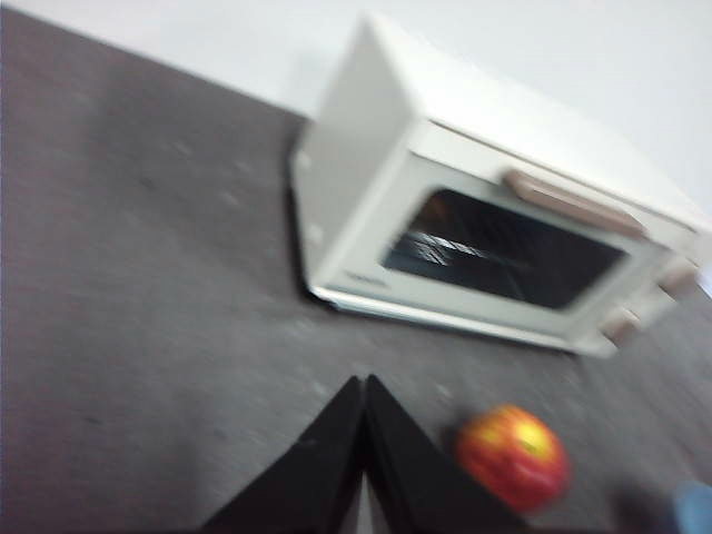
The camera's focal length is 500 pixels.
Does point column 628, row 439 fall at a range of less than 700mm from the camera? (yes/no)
Yes
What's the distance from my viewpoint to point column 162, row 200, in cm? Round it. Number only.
46
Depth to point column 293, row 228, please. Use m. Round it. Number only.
0.52
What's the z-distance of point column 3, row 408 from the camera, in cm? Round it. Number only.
27
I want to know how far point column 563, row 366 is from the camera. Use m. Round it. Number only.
0.57
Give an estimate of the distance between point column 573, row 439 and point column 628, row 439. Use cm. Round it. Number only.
9
